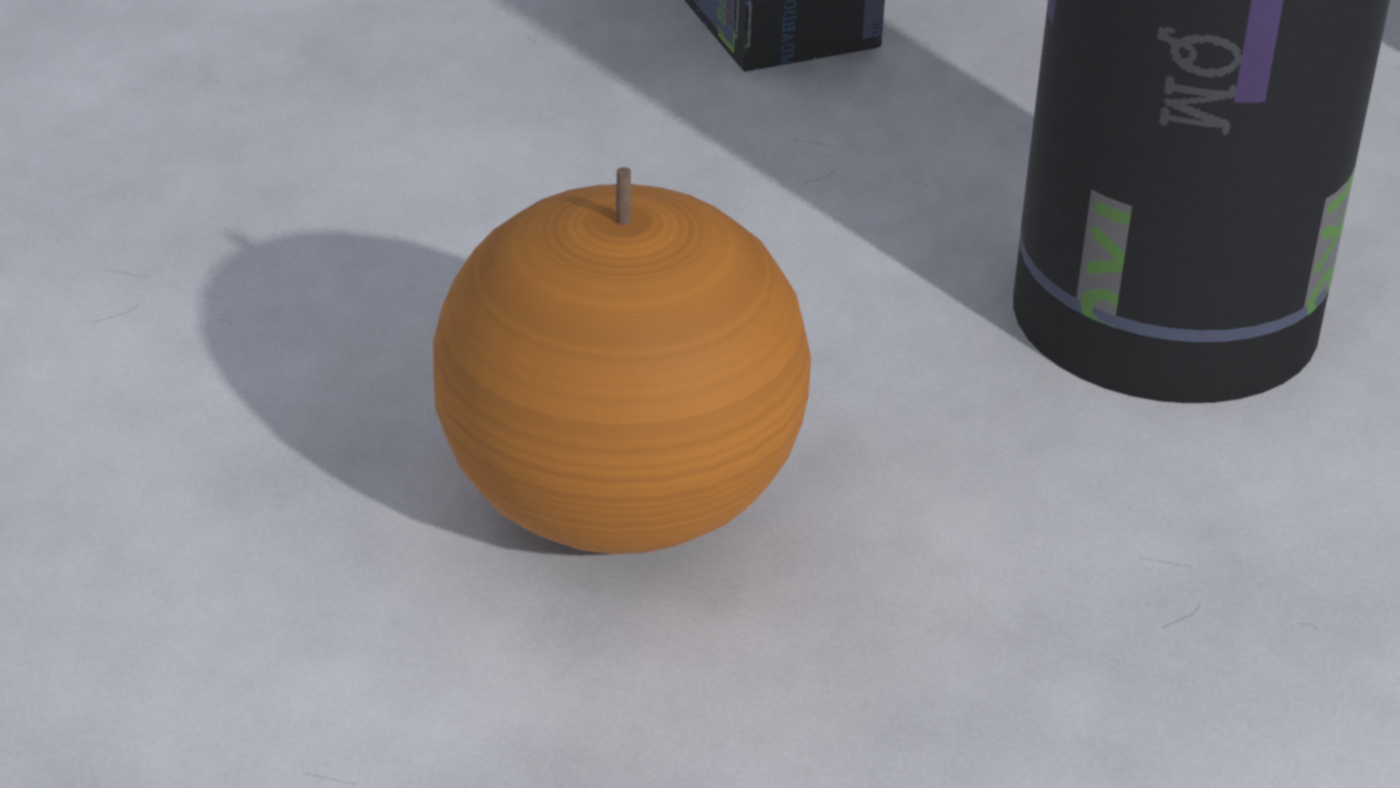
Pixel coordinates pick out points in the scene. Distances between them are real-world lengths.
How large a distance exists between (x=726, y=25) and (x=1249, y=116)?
0.176 meters

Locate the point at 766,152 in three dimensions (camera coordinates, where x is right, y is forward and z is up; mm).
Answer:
(15, 583, 55)

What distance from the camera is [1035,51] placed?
0.624 meters

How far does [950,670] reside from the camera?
0.446 m

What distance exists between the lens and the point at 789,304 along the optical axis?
451 mm

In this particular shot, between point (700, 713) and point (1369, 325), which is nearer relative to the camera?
point (700, 713)

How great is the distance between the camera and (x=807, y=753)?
42.8cm

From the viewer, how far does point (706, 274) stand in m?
0.437

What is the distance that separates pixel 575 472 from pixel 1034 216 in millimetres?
127

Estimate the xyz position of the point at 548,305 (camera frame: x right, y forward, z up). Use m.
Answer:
(-0.025, 0.432, 0.015)

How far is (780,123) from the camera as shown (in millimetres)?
593

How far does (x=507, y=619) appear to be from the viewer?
1.487 ft

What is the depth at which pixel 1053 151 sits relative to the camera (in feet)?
1.636

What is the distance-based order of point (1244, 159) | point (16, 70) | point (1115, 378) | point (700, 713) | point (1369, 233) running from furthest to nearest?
point (16, 70), point (1369, 233), point (1115, 378), point (1244, 159), point (700, 713)

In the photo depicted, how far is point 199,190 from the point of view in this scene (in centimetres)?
56.4

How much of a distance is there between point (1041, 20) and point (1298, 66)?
0.175 metres

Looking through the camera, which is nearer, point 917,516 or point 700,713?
point 700,713

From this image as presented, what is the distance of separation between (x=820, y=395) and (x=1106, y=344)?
0.057 meters

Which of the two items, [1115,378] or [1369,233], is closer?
[1115,378]

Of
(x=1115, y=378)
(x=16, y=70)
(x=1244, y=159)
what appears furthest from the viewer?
(x=16, y=70)

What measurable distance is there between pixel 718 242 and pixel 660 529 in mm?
50

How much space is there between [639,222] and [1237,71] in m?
0.114

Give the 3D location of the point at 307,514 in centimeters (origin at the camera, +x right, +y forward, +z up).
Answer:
(-7.2, 47.5, -2.2)
